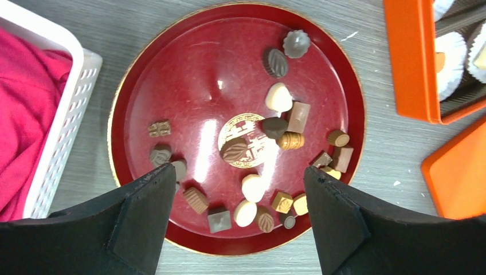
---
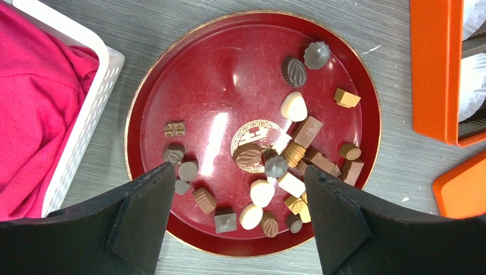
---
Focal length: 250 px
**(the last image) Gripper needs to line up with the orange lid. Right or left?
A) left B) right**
B) right

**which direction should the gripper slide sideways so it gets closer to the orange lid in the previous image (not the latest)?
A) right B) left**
A) right

